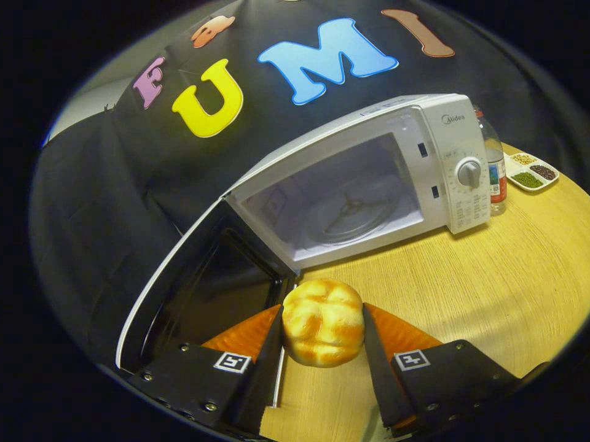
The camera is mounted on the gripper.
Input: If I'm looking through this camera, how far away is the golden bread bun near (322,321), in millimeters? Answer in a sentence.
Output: From the lens, the golden bread bun near (322,321) is about 107 millimeters away.
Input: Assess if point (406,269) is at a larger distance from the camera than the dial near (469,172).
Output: Yes
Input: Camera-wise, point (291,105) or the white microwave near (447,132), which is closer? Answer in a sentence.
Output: Depth-wise, of point (291,105) and the white microwave near (447,132), the nearer is the white microwave near (447,132).
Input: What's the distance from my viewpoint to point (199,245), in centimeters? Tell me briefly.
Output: Along the camera's viewing axis, point (199,245) is 23.9 centimeters out.
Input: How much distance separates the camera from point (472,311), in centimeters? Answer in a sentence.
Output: In this image, the depth of point (472,311) is roughly 15.0 centimeters.
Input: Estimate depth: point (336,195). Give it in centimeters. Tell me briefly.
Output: Point (336,195) is at a depth of 52.1 centimeters.
